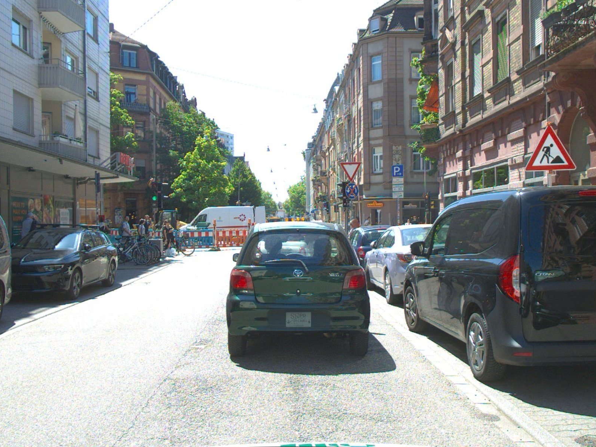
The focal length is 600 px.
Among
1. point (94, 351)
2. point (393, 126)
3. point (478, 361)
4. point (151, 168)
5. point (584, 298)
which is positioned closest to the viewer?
point (584, 298)

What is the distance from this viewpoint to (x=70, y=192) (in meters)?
27.2

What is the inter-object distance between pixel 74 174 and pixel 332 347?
21487 millimetres

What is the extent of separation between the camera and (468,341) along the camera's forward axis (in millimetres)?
6318

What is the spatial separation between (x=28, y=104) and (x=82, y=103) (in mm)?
3479

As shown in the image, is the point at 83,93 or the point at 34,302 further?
the point at 83,93

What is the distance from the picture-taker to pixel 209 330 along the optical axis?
28.5ft

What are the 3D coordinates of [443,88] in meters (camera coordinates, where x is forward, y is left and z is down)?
(24.66, -5.98, -5.30)

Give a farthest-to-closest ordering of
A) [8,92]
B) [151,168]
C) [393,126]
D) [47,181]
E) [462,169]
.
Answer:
[151,168], [393,126], [47,181], [462,169], [8,92]

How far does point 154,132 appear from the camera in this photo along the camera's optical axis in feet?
207

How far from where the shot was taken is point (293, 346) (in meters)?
7.16

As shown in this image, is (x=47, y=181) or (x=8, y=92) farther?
(x=47, y=181)

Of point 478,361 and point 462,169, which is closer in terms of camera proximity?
point 478,361

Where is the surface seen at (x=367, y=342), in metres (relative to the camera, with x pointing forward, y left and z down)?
(7.41, -0.86, 1.40)

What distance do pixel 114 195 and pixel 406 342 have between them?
54877mm

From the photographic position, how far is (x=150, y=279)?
18186mm

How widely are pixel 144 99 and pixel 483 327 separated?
5876 centimetres

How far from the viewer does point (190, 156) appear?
52.7 m

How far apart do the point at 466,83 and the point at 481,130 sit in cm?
247

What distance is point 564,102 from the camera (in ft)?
46.1

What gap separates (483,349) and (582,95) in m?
9.14

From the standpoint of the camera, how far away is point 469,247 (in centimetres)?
639

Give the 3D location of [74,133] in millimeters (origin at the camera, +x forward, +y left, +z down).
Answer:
(26946, 10038, -3832)
